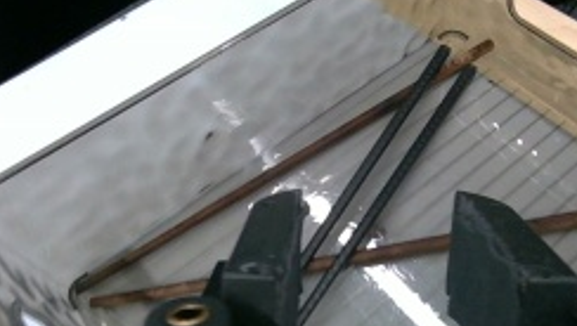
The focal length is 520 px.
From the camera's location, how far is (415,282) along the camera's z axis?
0.722ft

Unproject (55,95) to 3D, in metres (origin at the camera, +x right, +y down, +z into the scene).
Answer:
(-0.138, -0.039, 0.318)

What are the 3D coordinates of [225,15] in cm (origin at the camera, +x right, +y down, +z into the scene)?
(-3.9, -9.4, 33.8)

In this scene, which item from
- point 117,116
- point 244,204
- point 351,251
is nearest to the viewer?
point 117,116

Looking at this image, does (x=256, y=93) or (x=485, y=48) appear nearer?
(x=256, y=93)

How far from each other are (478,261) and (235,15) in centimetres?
28.3

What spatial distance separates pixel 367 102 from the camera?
0.282 metres

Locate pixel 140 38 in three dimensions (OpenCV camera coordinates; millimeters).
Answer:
(-92, -78, 336)

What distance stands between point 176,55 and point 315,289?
0.177m

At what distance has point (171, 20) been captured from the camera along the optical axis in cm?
34.2

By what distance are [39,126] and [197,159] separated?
0.119m

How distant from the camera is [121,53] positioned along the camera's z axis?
13.04 inches

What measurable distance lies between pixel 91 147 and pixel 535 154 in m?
0.203

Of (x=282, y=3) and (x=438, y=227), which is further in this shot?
(x=282, y=3)

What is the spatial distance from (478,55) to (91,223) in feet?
0.720

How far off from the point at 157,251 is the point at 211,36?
0.480 ft

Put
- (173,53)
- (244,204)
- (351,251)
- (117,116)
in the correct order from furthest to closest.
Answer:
(173,53) > (244,204) > (351,251) > (117,116)

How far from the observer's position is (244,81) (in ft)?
0.757

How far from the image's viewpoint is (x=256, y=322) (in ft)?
0.235

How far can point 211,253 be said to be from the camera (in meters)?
0.242

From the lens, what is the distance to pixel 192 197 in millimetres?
259

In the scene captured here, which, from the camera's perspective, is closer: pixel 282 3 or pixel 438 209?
pixel 438 209

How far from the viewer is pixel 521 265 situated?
0.071m
